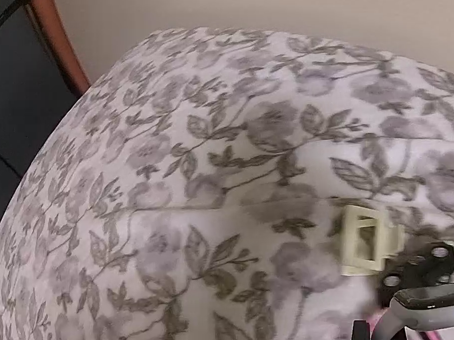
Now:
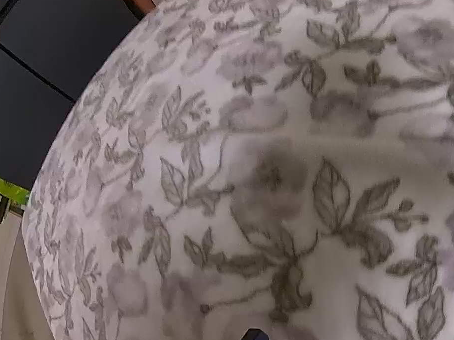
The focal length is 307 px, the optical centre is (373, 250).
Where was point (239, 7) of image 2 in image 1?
[144, 102]
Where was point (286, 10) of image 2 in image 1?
[176, 105]
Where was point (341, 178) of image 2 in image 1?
[203, 238]
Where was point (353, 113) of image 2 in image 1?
[213, 189]
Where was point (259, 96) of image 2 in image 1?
[153, 181]
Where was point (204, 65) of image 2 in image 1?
[118, 155]
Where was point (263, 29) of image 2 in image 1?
[159, 123]
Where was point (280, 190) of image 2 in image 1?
[165, 251]
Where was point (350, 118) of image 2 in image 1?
[211, 193]
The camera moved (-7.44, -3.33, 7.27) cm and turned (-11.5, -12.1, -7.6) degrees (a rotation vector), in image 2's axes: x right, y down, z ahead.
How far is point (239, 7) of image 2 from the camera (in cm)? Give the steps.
Match in image 1: (144, 102)
Lens distortion: too large to triangulate
Depth ≈ 25.3 cm
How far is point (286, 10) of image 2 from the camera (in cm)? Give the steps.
Match in image 1: (176, 105)
Lens distortion: too large to triangulate
Depth ≈ 23.9 cm
